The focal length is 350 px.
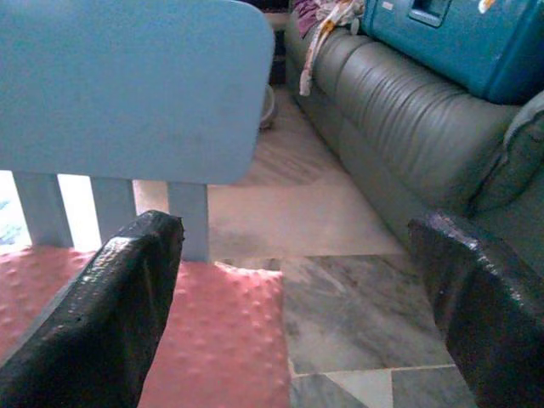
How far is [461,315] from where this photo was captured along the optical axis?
0.08m

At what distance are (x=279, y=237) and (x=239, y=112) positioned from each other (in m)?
0.63

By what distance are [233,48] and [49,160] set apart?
22.9 centimetres

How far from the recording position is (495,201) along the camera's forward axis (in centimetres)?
59.9

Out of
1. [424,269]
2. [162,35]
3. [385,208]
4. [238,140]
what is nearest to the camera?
[424,269]

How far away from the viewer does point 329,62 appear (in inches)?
40.61

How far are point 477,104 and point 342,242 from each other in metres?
0.46

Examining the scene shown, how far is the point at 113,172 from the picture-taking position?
1.236ft

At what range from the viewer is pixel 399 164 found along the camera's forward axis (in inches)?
29.91

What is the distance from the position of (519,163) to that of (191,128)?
0.51m

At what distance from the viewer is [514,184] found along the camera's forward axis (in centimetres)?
56.0

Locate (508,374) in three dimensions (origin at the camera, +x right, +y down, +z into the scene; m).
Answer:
(0.044, 0.033, 0.065)

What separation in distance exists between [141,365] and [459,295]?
0.07m

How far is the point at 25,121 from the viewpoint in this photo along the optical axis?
34.9 cm

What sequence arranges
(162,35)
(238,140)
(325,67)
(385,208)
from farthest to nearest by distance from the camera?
(325,67) > (385,208) > (238,140) > (162,35)

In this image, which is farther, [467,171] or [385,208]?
[385,208]

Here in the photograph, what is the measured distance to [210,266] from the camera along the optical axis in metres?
0.42

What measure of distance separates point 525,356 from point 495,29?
2.317 feet

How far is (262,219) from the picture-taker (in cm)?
99.2

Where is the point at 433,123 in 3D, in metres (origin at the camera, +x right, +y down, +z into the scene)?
(0.314, -0.145, 0.669)

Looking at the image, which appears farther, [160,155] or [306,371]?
[306,371]

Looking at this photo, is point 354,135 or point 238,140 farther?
point 354,135

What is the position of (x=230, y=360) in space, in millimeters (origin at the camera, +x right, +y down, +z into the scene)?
(-38, 151, 324)
